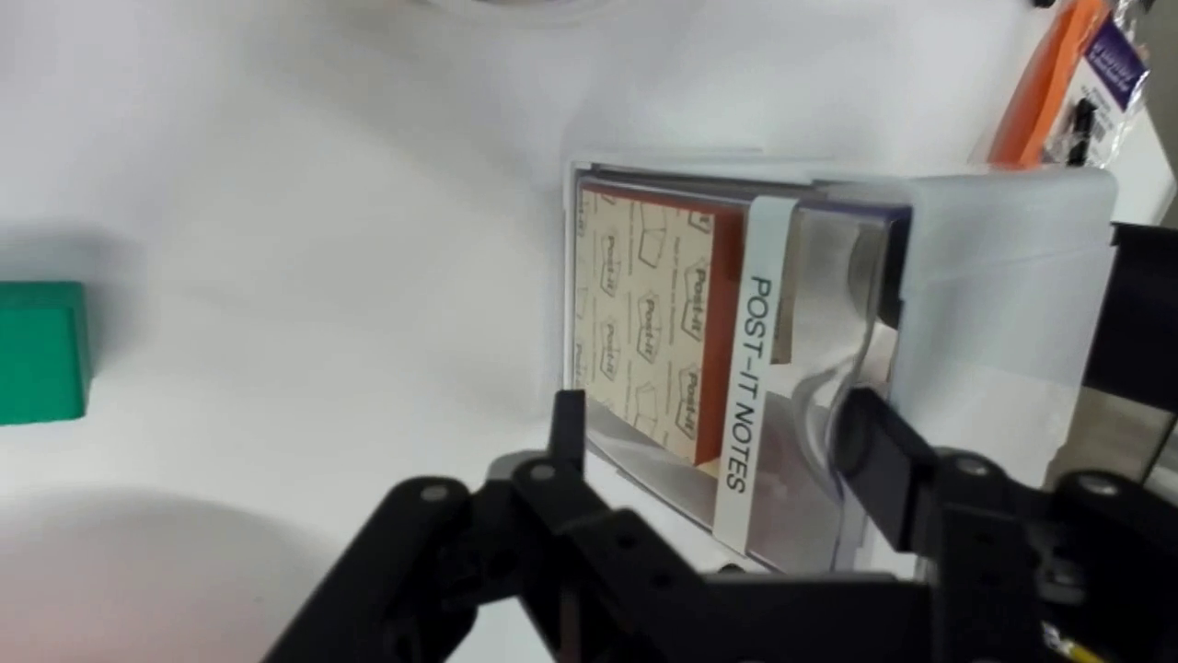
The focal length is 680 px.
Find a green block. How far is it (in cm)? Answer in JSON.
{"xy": [41, 351], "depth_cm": 16.7}
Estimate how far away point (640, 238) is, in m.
0.224
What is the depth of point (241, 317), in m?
0.217
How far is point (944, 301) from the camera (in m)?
0.167
